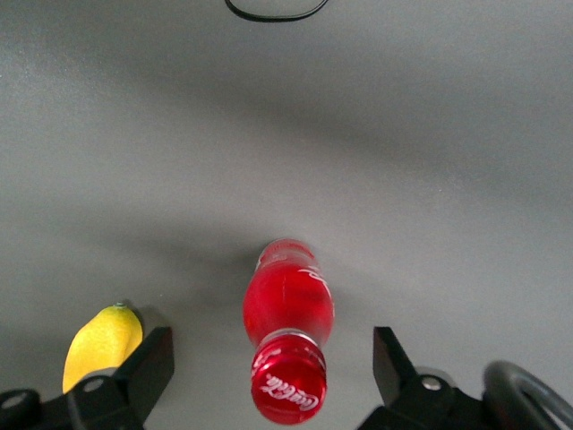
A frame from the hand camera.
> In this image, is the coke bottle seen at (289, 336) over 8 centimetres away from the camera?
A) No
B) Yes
B
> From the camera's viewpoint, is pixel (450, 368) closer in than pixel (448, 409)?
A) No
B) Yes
A
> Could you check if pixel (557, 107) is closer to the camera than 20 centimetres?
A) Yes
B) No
B
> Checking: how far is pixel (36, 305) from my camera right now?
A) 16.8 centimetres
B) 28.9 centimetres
B
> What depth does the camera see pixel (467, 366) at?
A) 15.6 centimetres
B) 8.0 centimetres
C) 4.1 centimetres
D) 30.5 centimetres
D
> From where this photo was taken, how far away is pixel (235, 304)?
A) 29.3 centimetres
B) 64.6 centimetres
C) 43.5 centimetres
A
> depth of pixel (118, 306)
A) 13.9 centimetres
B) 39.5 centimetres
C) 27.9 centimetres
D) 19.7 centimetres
C
